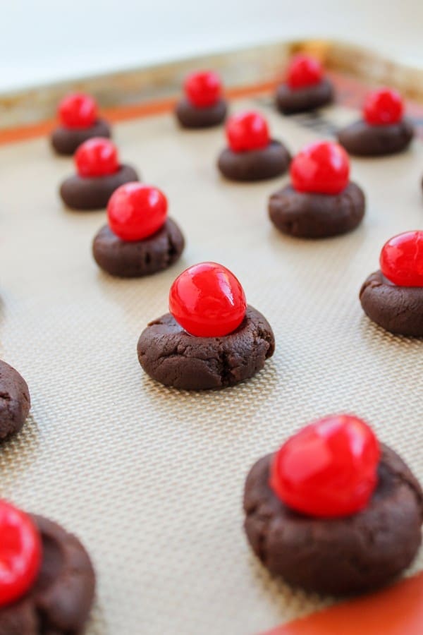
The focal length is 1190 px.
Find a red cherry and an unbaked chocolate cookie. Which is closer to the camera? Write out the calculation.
Red cherry: at (328, 467), depth ≈ 22.5 cm
Unbaked chocolate cookie: at (206, 334), depth ≈ 29.4 cm
Compare the depths: 22.5 < 29.4
Answer: red cherry
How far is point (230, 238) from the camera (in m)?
0.379
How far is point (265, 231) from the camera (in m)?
0.382
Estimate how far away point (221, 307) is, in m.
0.289
